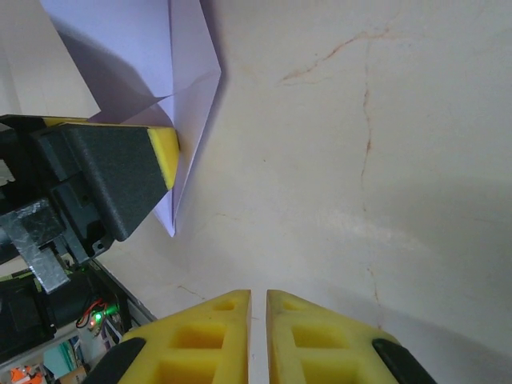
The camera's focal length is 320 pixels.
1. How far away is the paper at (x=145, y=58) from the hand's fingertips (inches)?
6.1 inches
